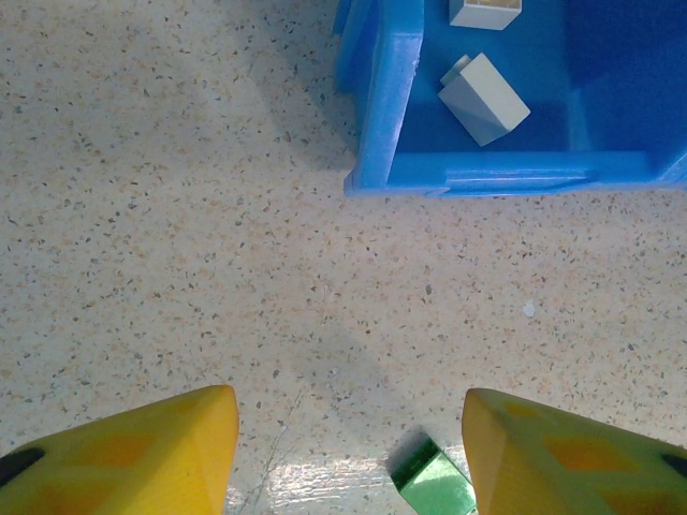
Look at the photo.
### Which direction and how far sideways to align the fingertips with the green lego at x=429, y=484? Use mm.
right by 43 millimeters

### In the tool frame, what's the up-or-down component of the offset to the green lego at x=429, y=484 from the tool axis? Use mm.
down by 135 millimeters

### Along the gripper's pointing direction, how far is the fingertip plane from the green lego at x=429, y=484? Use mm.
around 75 millimeters

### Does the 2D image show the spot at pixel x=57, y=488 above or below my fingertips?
below

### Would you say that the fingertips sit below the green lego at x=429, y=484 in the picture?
no

